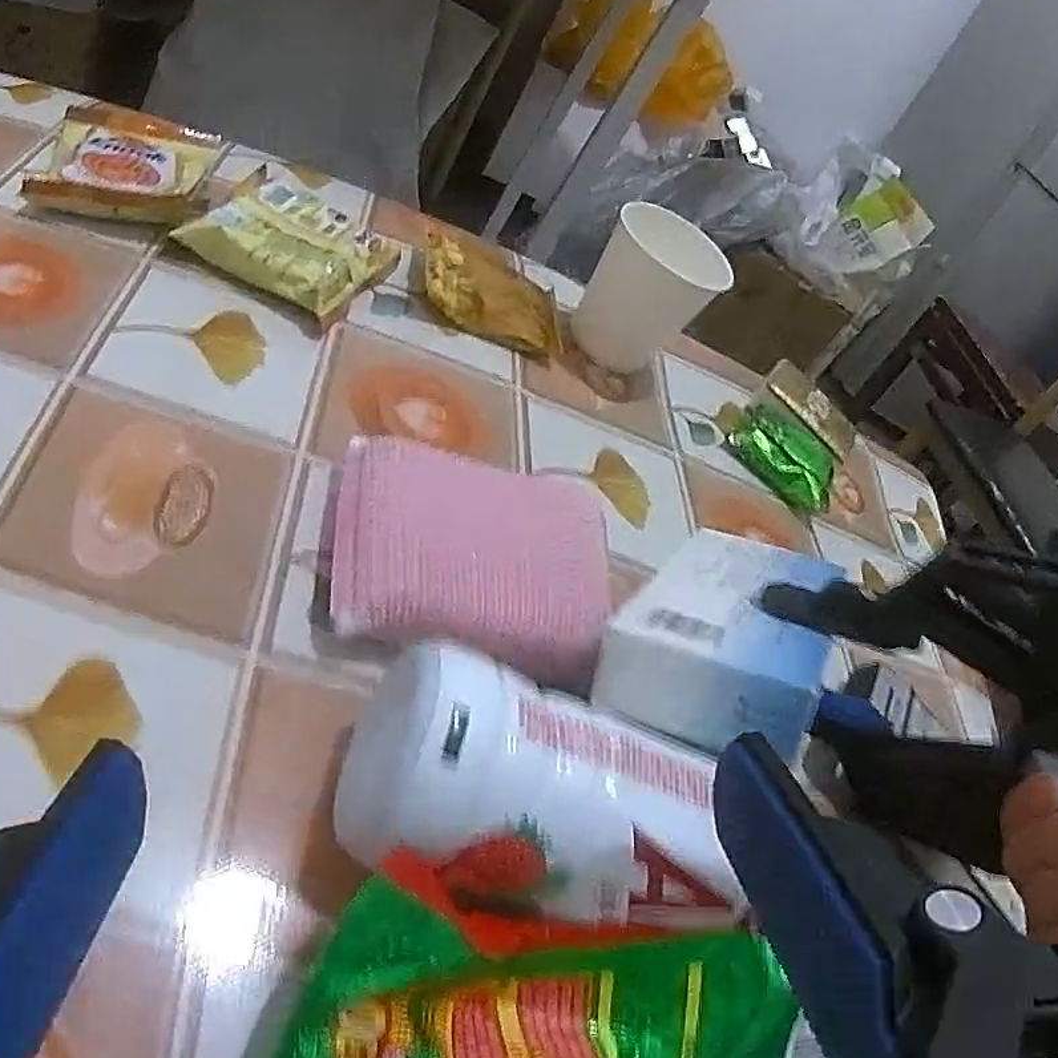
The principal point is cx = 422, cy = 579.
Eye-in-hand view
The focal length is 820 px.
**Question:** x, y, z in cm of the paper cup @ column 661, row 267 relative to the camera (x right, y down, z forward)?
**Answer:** (12.0, -13.9, 40.0)

